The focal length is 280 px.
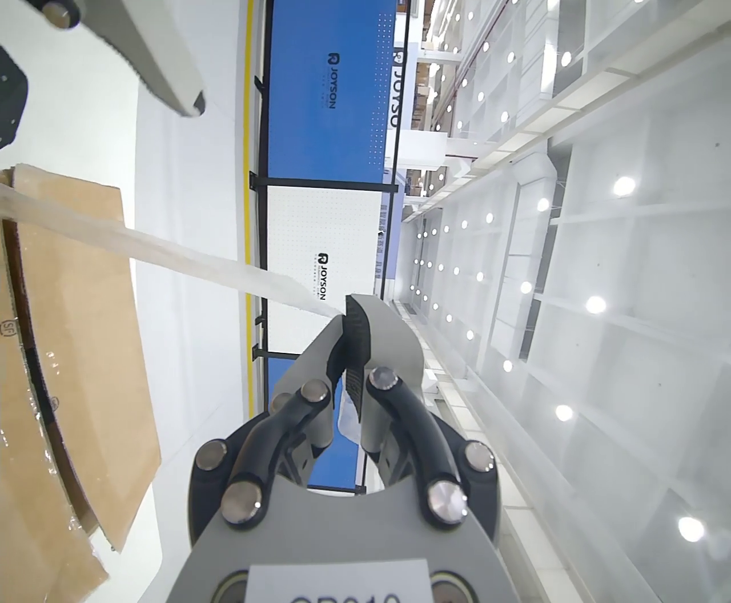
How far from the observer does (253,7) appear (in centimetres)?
181.9

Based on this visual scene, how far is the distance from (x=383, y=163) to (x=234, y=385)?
209.3 cm

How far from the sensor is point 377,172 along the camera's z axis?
2.134 meters

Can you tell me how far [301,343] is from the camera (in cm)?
249.2

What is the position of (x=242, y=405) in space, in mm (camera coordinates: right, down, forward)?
(-981, 865, 2406)

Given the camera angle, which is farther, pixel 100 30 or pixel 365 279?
pixel 365 279

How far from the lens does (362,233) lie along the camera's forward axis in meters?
2.256

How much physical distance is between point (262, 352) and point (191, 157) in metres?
1.599

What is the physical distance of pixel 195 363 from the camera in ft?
5.578

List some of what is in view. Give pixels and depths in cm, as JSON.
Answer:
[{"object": "box", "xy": [75, 319], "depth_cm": 22.7}]

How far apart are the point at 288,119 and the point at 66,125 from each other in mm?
2120

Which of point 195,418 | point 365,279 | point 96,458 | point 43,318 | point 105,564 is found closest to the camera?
point 43,318

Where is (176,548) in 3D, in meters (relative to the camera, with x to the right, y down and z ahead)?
(-1.083, 1.457, 1.624)

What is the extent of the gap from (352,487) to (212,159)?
9.562 feet

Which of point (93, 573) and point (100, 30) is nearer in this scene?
point (100, 30)

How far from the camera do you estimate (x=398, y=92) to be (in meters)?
2.015

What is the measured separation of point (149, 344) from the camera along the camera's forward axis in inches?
52.42

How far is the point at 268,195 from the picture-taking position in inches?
87.75
